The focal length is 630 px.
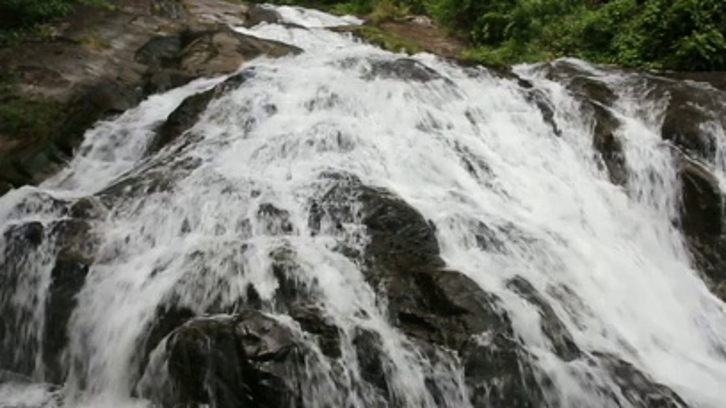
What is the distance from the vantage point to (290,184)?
770 cm

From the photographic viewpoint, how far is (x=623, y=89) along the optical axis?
9.82 meters

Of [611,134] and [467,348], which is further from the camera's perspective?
[611,134]

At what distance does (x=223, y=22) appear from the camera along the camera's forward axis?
19.6 meters

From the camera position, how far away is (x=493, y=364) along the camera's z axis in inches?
212

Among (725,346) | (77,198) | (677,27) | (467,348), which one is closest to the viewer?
(467,348)

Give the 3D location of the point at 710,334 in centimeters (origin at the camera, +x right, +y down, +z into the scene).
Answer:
(389, 145, 683)

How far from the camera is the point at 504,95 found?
1027 cm

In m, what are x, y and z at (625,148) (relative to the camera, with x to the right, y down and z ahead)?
(3.74, -0.79, 8.72)

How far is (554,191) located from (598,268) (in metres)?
1.56

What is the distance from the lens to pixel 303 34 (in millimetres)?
18069

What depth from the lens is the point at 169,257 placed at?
22.1 ft

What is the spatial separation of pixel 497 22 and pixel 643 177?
874cm

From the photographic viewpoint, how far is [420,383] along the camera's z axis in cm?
537

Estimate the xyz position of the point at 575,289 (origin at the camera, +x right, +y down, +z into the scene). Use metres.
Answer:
(2.33, 0.93, 6.76)

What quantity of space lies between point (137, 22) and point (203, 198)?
9668 millimetres

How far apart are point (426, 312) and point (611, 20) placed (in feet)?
31.0

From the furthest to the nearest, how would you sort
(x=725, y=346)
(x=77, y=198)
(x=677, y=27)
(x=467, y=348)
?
(x=677, y=27) → (x=77, y=198) → (x=725, y=346) → (x=467, y=348)

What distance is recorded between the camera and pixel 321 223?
23.3ft

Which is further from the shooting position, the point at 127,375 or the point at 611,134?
the point at 611,134

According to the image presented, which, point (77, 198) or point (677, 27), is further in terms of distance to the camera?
point (677, 27)

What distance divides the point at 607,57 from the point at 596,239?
6.14 metres

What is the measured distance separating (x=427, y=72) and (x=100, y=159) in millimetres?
5471
